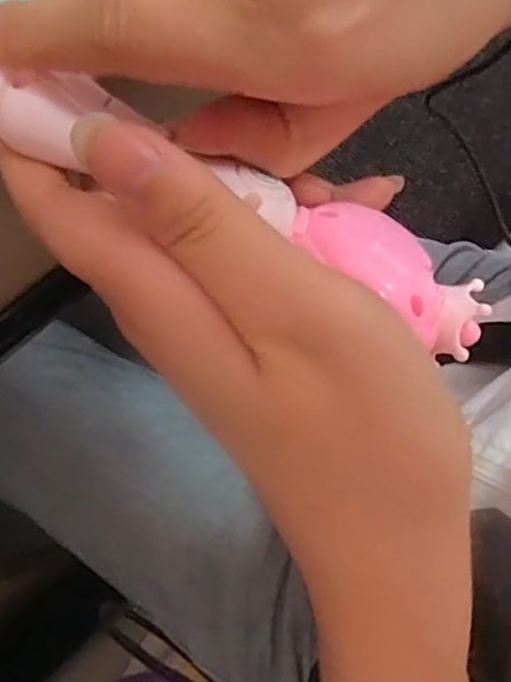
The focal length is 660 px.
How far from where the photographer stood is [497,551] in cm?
21.8

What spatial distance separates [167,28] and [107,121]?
2.1 cm

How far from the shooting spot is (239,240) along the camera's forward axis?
121mm

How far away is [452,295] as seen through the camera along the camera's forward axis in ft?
0.543

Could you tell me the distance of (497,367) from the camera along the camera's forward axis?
13.76 inches

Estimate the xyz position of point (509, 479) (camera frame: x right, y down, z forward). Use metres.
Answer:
(0.092, 0.050, 0.247)

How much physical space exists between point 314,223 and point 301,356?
0.157ft

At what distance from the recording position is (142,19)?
0.383 ft

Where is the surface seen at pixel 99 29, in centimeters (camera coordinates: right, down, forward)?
(-3.0, -5.9, 11.9)

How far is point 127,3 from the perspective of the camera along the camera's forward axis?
0.383 ft

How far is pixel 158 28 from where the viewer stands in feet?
0.383

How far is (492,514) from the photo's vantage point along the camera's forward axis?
8.80 inches

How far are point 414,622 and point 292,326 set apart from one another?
0.068 m

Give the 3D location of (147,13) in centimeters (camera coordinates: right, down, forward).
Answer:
(-2.0, -6.1, 11.7)

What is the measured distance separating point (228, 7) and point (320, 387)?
0.071m

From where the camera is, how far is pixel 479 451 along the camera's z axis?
0.833 feet
